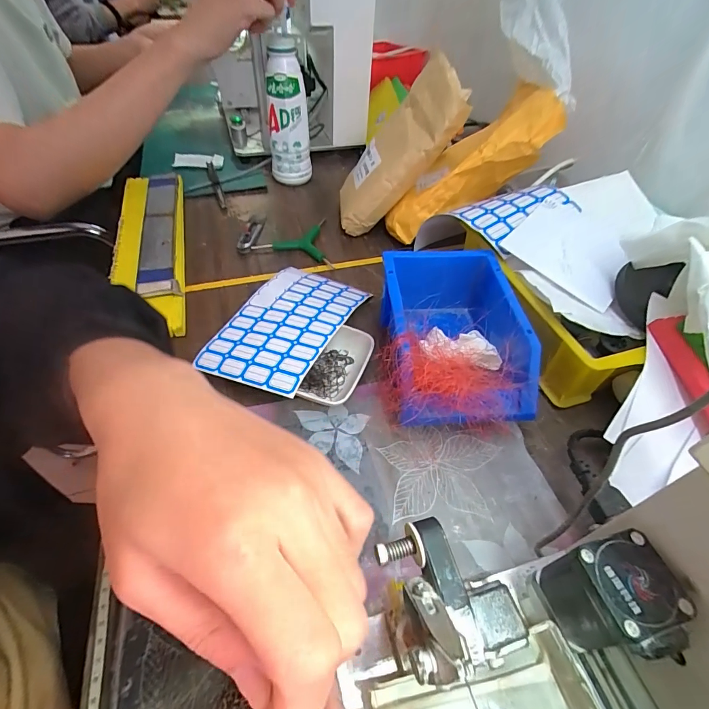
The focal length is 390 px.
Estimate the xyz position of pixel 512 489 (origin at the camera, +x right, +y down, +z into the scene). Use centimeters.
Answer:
(13.5, 11.6, 33.4)

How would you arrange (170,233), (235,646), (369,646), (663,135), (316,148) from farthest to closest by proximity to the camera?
1. (316,148)
2. (170,233)
3. (663,135)
4. (369,646)
5. (235,646)

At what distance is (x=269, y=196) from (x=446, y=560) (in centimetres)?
62.8

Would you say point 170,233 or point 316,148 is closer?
point 170,233

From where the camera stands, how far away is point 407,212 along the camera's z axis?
0.525 meters

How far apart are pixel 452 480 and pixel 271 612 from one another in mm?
260

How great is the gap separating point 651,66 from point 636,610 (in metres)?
0.830

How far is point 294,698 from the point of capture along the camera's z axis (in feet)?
0.344

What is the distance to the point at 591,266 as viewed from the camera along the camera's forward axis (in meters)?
0.398

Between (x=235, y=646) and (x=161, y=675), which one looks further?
(x=161, y=675)

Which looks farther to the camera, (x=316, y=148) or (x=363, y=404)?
(x=316, y=148)

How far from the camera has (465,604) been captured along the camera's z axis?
162 millimetres

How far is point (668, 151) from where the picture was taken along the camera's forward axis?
411mm

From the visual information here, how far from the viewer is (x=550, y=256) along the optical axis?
40.0 centimetres

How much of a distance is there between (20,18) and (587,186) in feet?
2.779

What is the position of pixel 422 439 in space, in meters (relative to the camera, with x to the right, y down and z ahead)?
(0.063, 0.079, 0.361)

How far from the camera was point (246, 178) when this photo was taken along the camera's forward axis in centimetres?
68.7

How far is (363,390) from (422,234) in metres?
0.256

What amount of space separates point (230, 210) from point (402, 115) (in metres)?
0.288

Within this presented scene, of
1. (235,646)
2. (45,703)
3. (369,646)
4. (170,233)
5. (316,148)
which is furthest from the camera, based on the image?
(316,148)

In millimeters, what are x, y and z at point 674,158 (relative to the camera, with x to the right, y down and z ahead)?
(339, -208, 415)

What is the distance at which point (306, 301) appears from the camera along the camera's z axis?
450 millimetres

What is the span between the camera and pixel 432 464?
0.345 m
